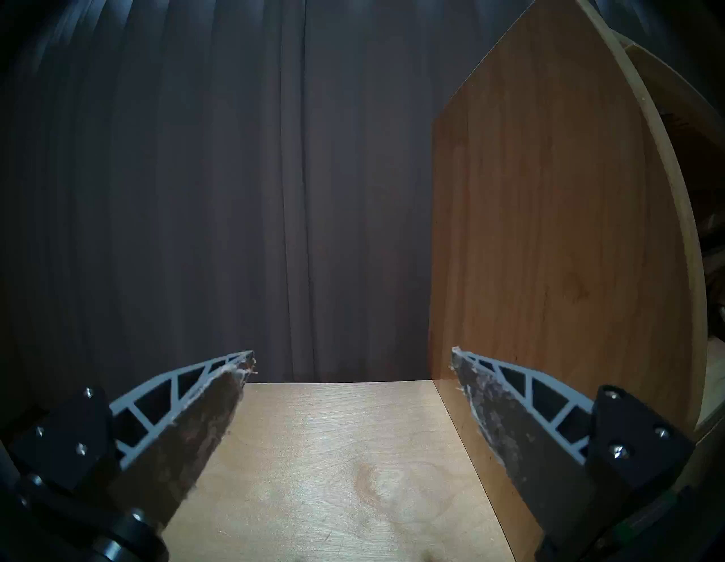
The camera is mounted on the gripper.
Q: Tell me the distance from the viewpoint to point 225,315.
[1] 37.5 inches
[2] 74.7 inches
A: 1
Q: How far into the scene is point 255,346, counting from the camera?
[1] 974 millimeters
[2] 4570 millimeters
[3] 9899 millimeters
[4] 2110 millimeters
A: 1
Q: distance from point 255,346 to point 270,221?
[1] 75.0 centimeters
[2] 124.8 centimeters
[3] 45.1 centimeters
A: 3
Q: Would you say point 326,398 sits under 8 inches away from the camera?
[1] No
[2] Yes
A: 1
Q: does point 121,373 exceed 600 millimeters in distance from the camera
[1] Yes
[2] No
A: 1
